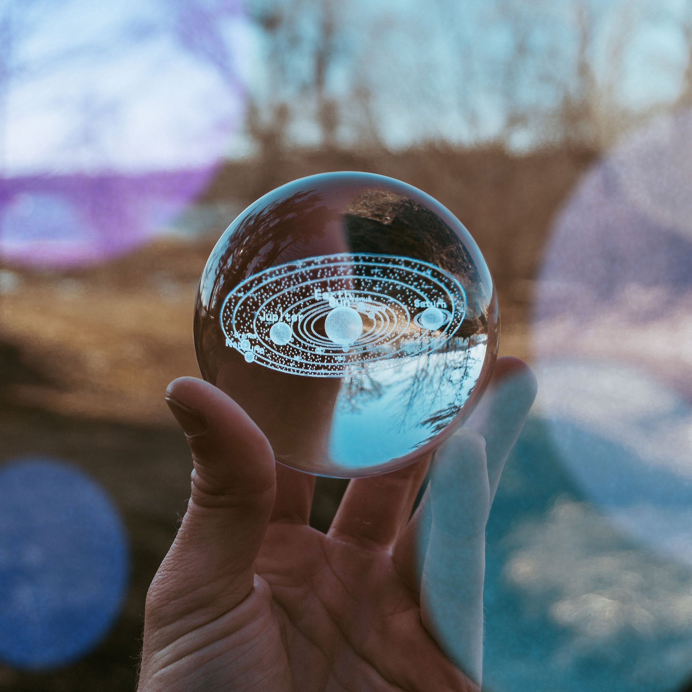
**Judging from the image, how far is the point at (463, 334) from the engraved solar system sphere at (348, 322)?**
~3.1 cm.

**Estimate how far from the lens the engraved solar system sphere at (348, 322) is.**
~23.6 cm.

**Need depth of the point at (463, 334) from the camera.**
~24.3 cm.

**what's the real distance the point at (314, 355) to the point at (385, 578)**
~8.4 cm.

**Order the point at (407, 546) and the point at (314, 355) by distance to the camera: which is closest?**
The point at (314, 355).

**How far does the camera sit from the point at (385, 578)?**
~28.4 cm.

